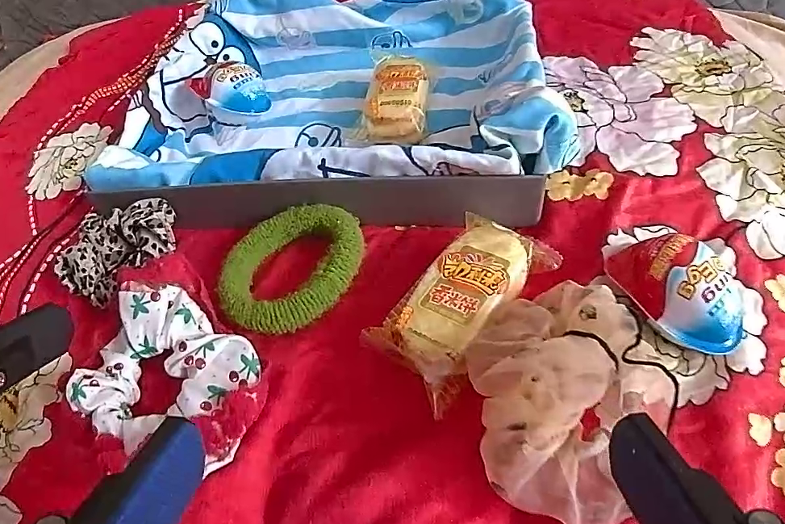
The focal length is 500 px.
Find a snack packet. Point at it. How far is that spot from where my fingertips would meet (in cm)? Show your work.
Where the fingertips would meet: pixel (415, 413), depth ≈ 12.9 cm
Snack packet: pixel (396, 95), depth ≈ 30.4 cm
Ahead = object depth - fingertip depth = 30.4 - 12.9 = 17.5 cm
Right of the fingertips ≈ -1.1 cm
Down from the fingertips ≈ -15.3 cm
Distance = sqrt(ahead^2 + right^2 + down^2) = sqrt(17.5^2 + (-1.1)^2 + (-15.3)^2) = 23.3 cm
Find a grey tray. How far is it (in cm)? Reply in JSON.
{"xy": [336, 194], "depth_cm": 26.6}
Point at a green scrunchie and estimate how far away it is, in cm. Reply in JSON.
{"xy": [289, 270], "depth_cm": 26.6}
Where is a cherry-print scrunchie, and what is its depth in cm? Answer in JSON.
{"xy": [165, 367], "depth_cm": 21.8}
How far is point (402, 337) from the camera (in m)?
0.21
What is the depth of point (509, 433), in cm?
16.6
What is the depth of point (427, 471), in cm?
19.1
